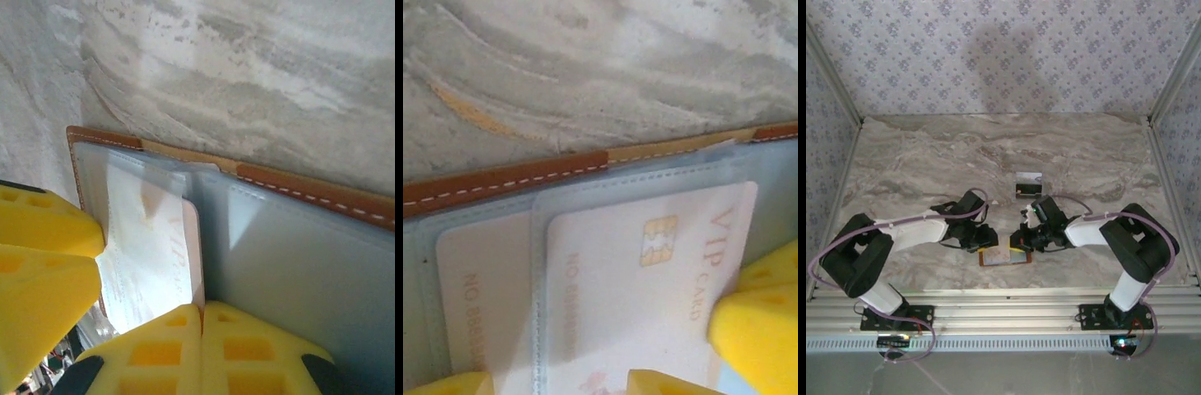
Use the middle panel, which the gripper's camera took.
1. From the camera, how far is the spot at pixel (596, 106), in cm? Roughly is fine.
Maybe 9 centimetres.
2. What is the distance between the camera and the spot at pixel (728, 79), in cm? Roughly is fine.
It's roughly 11 centimetres from the lens.
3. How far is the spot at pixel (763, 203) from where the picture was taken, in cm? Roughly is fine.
Its depth is about 12 centimetres.
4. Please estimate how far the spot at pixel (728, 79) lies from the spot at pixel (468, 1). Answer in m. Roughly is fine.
Somewhere around 0.06 metres.
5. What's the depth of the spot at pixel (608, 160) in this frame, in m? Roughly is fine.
Close to 0.09 metres.
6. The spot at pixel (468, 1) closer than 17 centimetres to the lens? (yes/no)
yes
